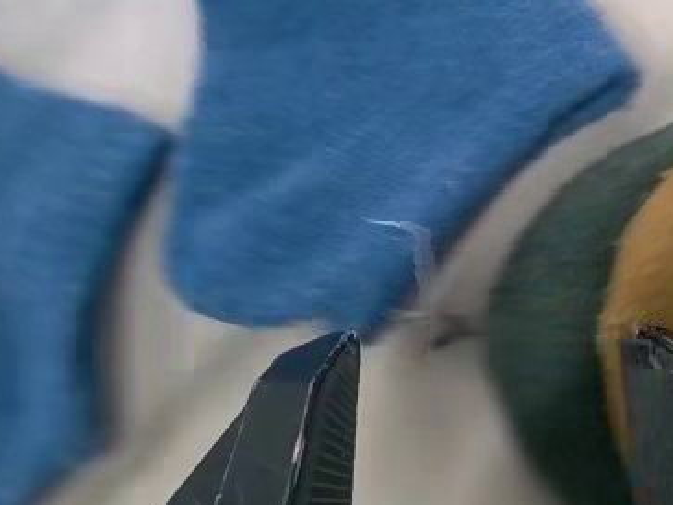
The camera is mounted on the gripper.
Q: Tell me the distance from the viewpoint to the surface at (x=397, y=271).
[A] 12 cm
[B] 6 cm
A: A
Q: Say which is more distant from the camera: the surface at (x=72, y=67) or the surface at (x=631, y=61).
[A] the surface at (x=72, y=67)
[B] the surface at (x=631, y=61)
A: A
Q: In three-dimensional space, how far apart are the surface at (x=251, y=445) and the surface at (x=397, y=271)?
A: 6 cm
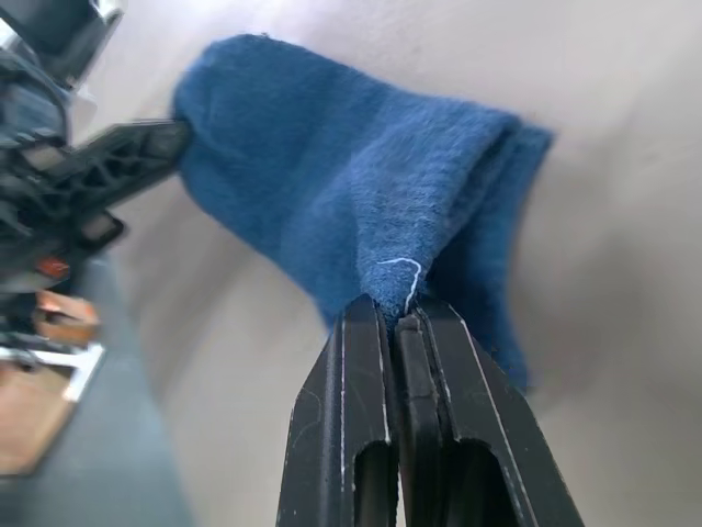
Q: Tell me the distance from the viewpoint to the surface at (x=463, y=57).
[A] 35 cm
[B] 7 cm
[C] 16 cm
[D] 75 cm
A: C
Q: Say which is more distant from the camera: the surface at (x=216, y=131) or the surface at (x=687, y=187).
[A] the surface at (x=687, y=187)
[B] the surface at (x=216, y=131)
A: B
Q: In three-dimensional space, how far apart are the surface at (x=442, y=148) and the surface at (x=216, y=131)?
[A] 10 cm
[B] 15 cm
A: A
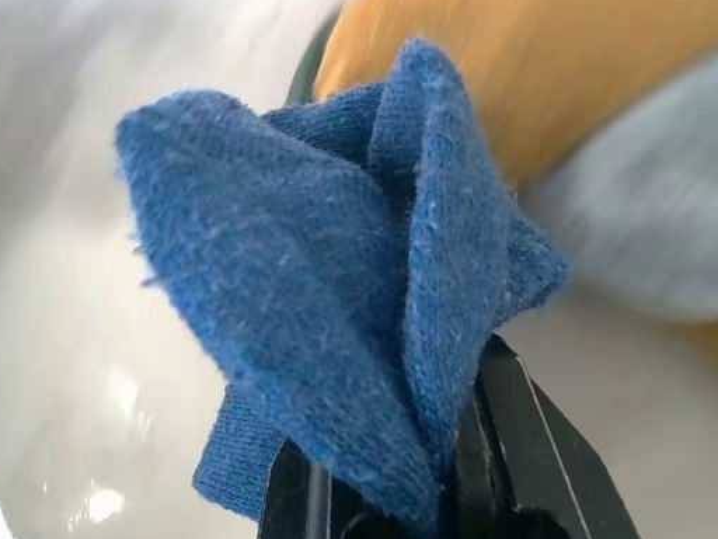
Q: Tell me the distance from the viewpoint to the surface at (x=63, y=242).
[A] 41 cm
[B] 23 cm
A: B
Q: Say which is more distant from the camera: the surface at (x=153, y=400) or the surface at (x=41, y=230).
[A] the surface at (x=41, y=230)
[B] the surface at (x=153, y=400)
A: A
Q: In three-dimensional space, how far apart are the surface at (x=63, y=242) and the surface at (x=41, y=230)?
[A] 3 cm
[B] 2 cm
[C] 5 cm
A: B
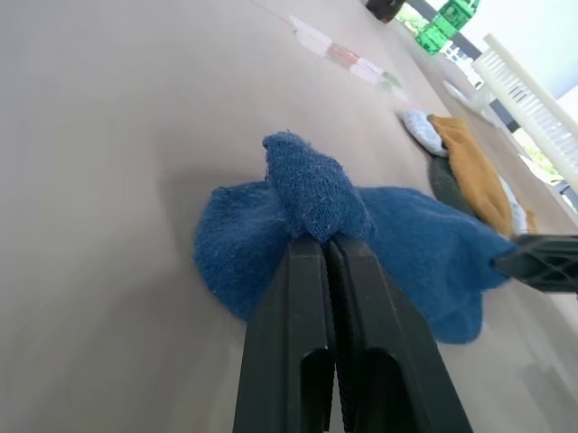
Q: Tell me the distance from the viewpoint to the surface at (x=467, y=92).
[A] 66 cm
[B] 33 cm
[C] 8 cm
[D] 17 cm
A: A
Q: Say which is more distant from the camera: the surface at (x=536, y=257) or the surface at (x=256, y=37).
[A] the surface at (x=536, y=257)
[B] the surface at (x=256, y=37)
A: B
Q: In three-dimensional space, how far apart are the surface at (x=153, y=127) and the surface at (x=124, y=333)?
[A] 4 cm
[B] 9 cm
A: B
